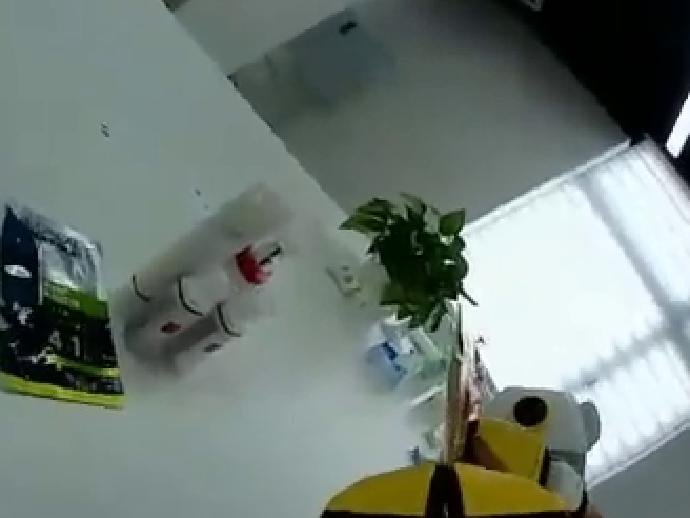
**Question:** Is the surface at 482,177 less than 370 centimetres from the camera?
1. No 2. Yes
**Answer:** 2.

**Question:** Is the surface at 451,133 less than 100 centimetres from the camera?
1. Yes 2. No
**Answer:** 2.

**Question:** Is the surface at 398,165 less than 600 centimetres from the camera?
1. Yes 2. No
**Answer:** 1.

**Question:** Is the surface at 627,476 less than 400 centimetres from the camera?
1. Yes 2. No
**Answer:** 1.

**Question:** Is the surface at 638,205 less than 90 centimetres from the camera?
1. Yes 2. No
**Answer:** 2.

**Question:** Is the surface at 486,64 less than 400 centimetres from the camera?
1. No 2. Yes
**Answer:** 2.

